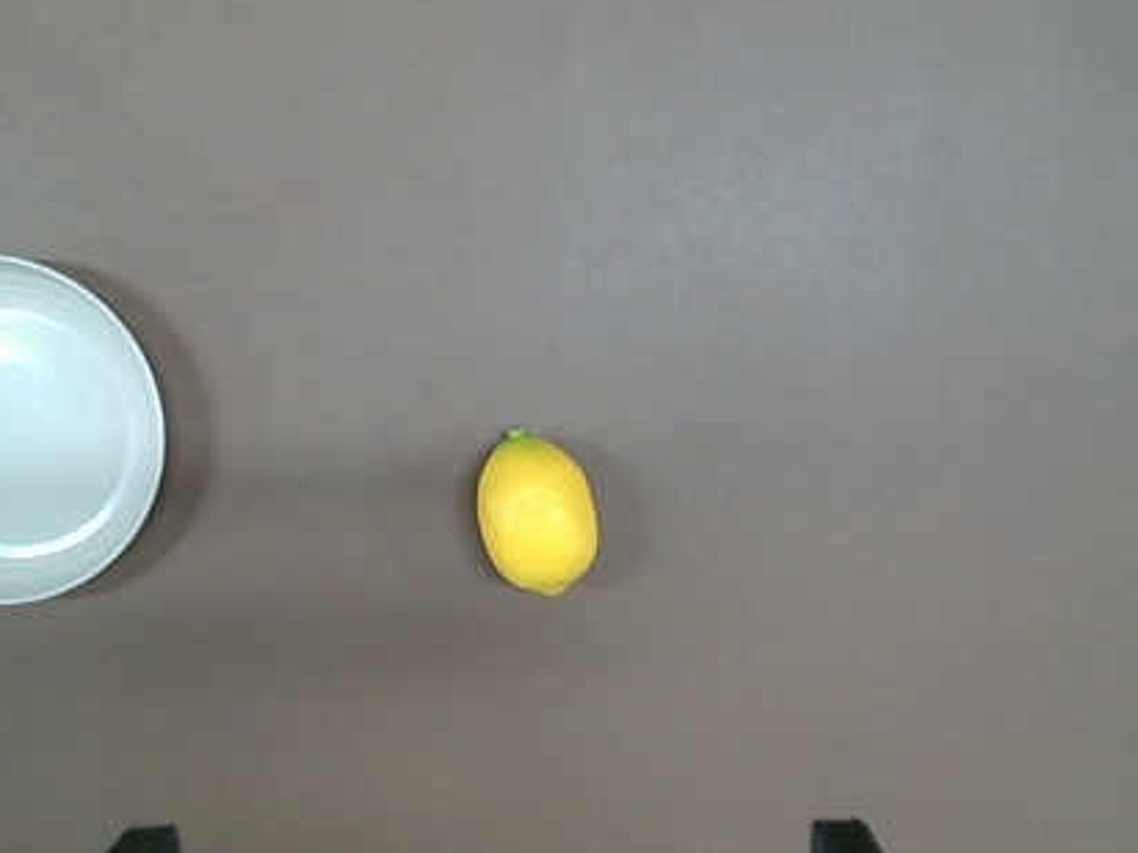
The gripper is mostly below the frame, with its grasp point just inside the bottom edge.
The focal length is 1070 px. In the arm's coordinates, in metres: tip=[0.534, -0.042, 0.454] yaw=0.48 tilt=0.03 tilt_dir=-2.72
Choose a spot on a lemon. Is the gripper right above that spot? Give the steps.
Lemon: at (537, 506)
Going straight down, the gripper lands at: (562, 474)
Gap right in the picture ~ -0.013 m
Gap up in the picture ~ -0.016 m
Picture right, in the arm's axes = (cos(yaw), sin(yaw)) = (cos(0.48), sin(0.48)) = (0.887, 0.462)
Picture up, in the arm's axes = (-sin(yaw), cos(yaw)) = (-0.462, 0.887)
Move = gap right * picture right + gap up * picture up = -0.013 * (0.887, 0.462) + (-0.016) * (-0.462, 0.887) = (-0.004, -0.020) m
Target = tip + move = (0.534, -0.042) + (-0.004, -0.020) = (0.530, -0.062) m
Length of the move = sqrt((-0.004)**2 + (-0.020)**2) = 0.02040 m
Lined up (within 0.02 m)? 0.02040 >= 0.02, so no
